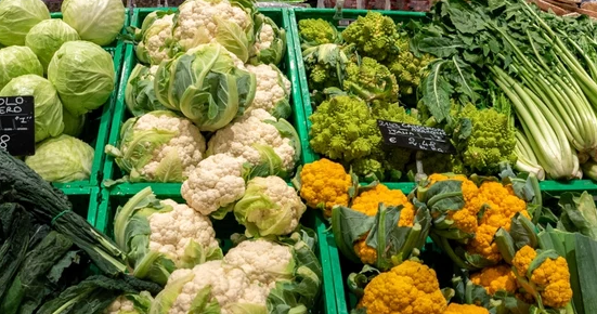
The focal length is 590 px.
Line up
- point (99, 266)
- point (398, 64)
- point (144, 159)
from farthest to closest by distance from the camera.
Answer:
1. point (398, 64)
2. point (144, 159)
3. point (99, 266)

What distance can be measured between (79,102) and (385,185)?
3.57 feet

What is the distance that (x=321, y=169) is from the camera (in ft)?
6.01

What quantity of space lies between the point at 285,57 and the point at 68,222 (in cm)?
125

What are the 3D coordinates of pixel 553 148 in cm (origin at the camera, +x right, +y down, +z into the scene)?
(89, -4, 215)

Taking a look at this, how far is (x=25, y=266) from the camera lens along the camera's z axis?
4.95ft

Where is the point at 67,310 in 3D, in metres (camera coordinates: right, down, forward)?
(-0.60, 0.39, 1.53)

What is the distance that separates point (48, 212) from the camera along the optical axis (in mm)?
1587

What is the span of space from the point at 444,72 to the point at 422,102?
0.23 meters

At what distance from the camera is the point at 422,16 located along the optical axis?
9.28ft

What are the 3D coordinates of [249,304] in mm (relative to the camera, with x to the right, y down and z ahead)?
(-126, 360, 1506)

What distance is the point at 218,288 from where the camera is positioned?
4.91ft

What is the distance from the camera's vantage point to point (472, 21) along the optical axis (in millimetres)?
2571

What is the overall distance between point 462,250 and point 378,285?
0.40 metres

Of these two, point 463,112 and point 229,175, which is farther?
point 463,112

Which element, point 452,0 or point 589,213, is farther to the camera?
point 452,0

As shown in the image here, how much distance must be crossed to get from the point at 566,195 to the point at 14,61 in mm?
1992

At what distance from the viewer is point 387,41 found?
7.61 ft

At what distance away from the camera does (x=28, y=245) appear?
1549 millimetres

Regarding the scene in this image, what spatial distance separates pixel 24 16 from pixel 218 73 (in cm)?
90

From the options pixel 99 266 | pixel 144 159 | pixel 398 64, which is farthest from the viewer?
pixel 398 64

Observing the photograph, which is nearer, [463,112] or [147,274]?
[147,274]

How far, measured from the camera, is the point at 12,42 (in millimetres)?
2232
